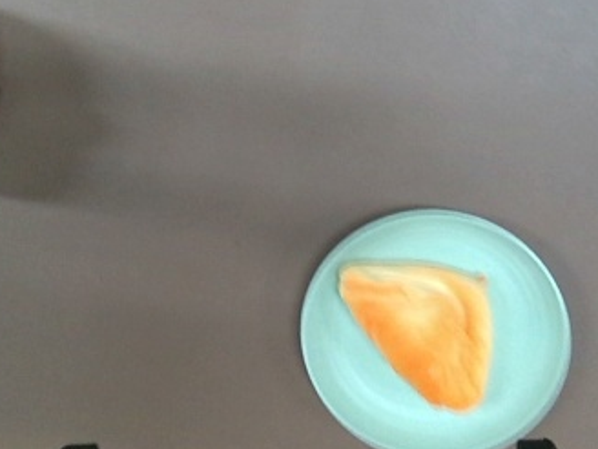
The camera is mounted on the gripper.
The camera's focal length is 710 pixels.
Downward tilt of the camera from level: 72°
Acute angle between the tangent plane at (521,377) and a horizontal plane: 8°
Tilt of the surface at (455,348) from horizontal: 28°
